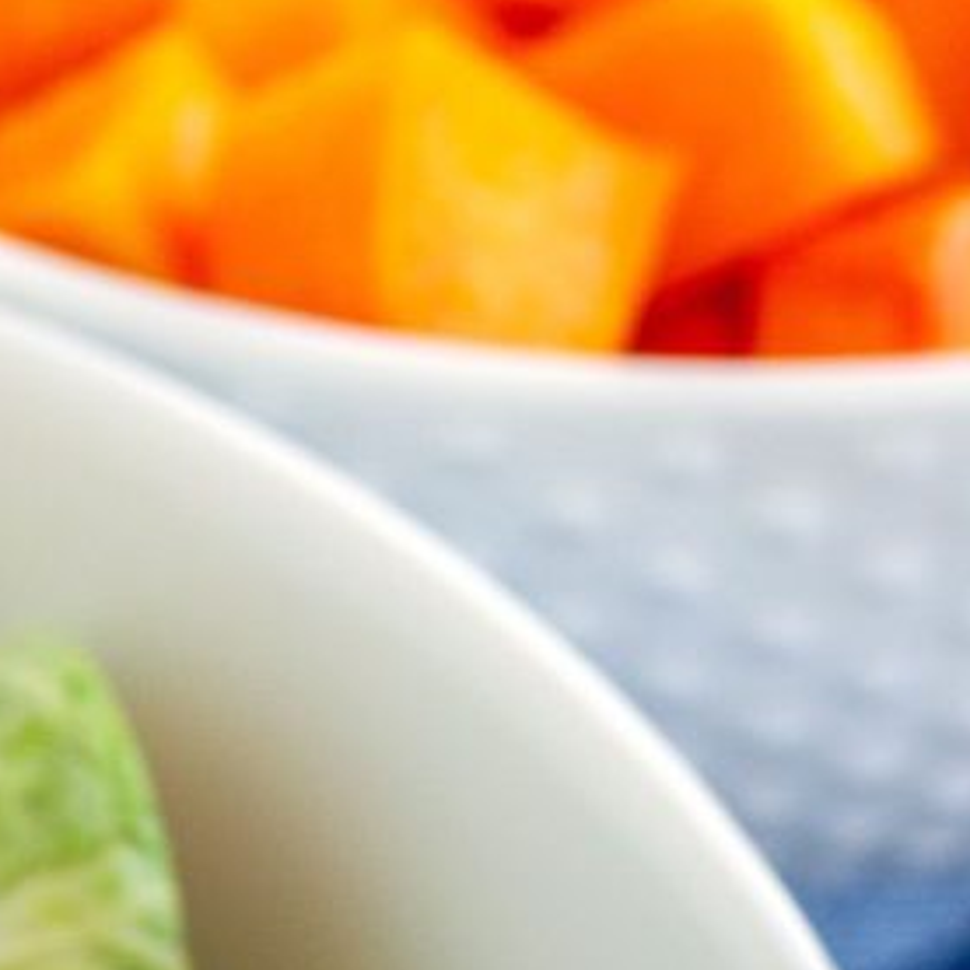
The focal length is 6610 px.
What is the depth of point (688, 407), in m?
0.382
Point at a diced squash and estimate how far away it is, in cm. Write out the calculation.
Location: (435, 201)
Endpoints: (218, 162), (663, 236)
Span in the image = sqrt((663 - 218)^2 + (236 - 162)^2) = 451 px
Real span ≈ 2.7 cm
Distance = focal length * real span / span in the image = 6610 * 2.7 / 451 = 39.6 cm
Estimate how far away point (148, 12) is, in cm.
43.0
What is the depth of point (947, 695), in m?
0.398
